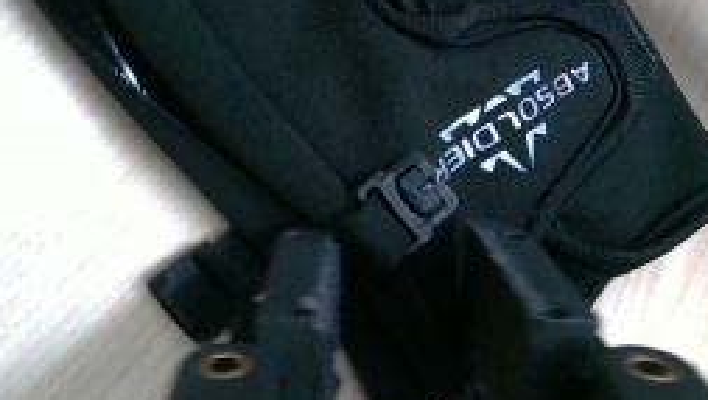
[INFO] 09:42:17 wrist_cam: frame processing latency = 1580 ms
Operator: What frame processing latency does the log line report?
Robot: 1580 ms
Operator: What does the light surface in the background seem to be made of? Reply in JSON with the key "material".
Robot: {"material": "wood or wood-look laminate"}
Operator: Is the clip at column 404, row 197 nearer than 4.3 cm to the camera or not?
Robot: no
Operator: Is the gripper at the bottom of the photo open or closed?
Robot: Open, at least partly
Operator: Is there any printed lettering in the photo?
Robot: Yes, there is
